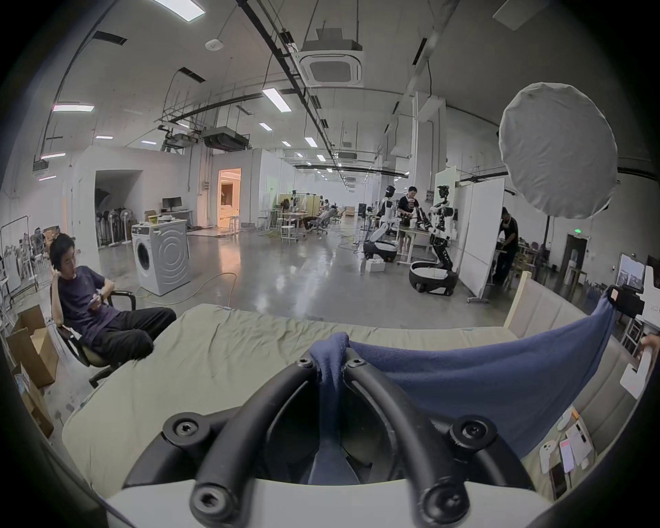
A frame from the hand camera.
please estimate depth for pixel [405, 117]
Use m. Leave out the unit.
5.078
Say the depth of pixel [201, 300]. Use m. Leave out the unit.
1.939
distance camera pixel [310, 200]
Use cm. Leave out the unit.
655.2
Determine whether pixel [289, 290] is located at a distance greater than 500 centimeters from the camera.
no
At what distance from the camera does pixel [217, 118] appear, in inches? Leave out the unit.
192.2
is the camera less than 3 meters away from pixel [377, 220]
no
